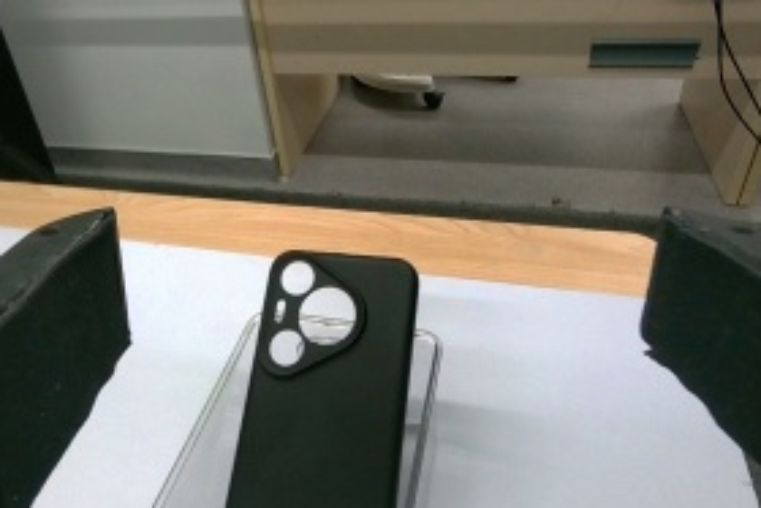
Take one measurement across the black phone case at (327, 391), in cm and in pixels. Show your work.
Real span: about 7.4 cm
Edges: (252, 384), (406, 399)
Span in the image = sqrt((406 - 252)^2 + (399 - 384)^2) = 155 px
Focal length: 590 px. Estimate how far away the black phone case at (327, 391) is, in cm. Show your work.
Depth = focal length * real span / span in the image = 590 * 7.4 / 155 = 28.2 cm
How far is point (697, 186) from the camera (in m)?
1.526
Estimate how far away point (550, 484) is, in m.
0.291
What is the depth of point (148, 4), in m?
1.536
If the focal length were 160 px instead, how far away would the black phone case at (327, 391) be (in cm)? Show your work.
Depth = focal length * real span / span in the image = 160 * 7.4 / 155 = 7.6 cm
